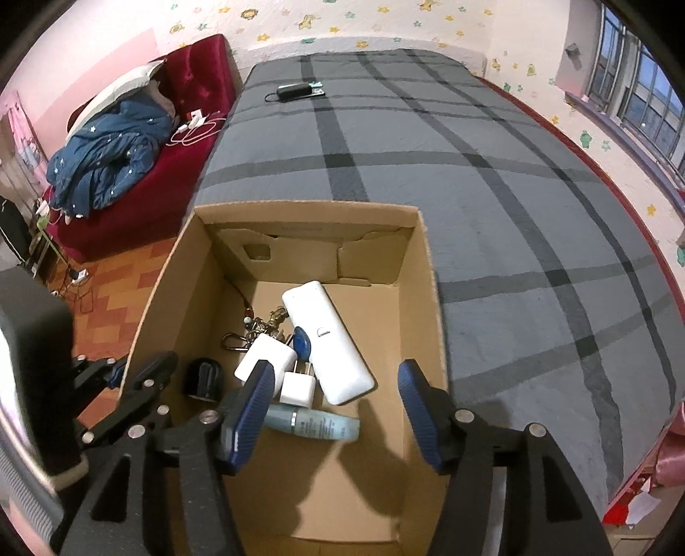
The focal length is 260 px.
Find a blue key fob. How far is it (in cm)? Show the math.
Position in the image: (302, 342)
Opposite edges: (299, 327), (303, 362)
Size in pixels = √((303 − 299)² + (362 − 327)²) = 35 px
True size ≈ 3.5 cm
Distance from the camera = focal length × true size ÷ size in pixels = 260 × 3.5 ÷ 35 = 26.0 cm
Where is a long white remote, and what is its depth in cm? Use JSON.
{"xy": [338, 355], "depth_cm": 24.3}
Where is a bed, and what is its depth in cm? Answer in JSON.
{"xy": [492, 193], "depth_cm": 40.3}
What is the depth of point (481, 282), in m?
0.305
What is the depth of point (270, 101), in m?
0.668
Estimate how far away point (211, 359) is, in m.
0.235
